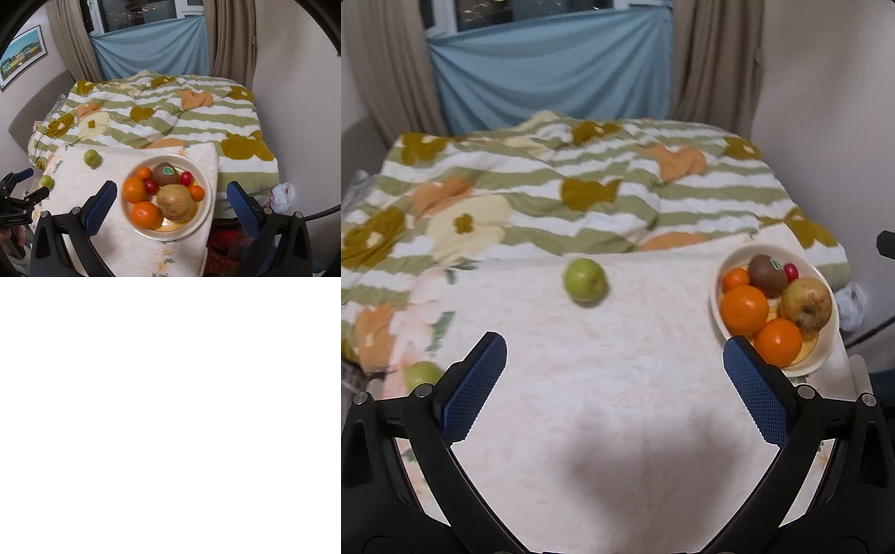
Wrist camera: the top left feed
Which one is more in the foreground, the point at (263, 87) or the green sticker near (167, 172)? green sticker near (167, 172)
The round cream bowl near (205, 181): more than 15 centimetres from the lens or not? yep
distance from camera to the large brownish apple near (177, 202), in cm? 20.5
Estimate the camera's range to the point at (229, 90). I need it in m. 0.817
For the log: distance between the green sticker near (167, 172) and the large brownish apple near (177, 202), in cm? 8.2
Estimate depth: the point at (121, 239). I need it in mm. 226
